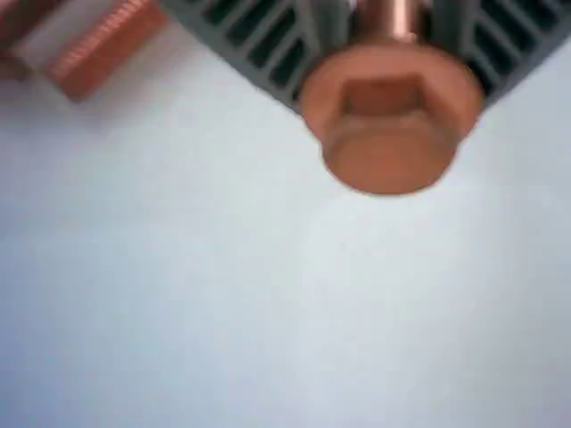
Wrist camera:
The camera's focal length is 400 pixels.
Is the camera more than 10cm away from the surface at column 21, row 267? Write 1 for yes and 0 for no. 1
